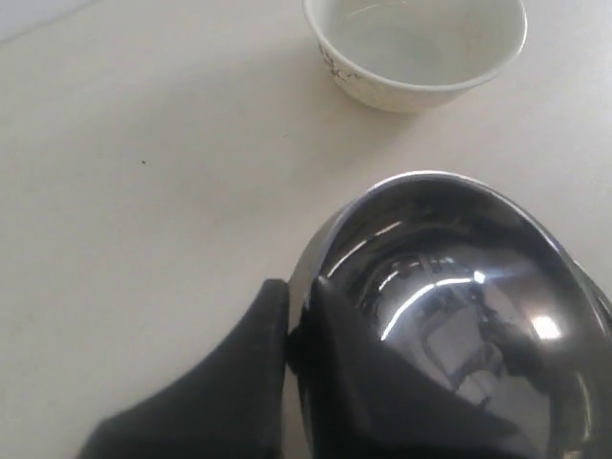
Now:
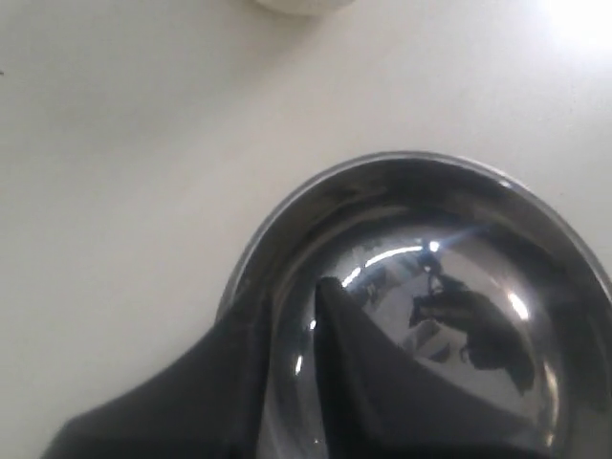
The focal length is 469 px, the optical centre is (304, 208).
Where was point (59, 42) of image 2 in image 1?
[187, 130]
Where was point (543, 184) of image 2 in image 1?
out of view
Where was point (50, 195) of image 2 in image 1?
[171, 266]
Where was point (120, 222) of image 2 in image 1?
[227, 294]
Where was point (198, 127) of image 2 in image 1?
[299, 208]
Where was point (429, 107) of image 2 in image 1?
[525, 194]
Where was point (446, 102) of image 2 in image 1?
[543, 190]
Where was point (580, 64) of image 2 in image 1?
out of view
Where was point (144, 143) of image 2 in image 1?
[252, 222]
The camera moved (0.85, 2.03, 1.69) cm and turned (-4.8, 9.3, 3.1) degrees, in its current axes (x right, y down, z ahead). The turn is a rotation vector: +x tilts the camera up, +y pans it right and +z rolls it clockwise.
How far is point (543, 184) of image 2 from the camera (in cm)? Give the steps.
Same point in image 1: out of view, so can't triangulate
Estimated depth ≈ 26.2 cm
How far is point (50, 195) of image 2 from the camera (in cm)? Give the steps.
Same point in image 1: (171, 266)
Lens distortion: small
Corrected for the turn = (171, 266) rotated by (4.8, -9.3, -3.1) degrees = (88, 238)
Disparity in y = 238 - 195 = 43 px
Pixels from centre = 238 - 208 = 30 px
Depth = (focal length * move down - pixels from centre * move ahead) / disparity = (469 * 2.03 - 30 * 1.69) / 43 = (952.07 - 50.7) / 43 = 901.37 / 43 = 21.0 cm
